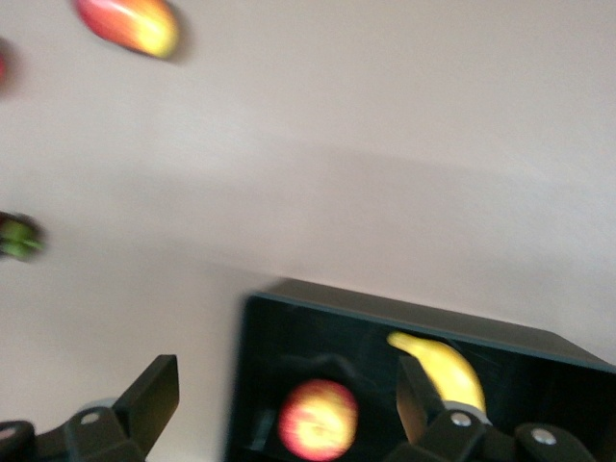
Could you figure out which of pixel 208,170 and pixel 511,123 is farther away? pixel 208,170
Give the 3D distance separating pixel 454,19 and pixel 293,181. 228 millimetres
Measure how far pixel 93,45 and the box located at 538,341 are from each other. 567 millimetres
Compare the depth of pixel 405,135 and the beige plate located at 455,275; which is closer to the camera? I don't see the beige plate anywhere in the frame.
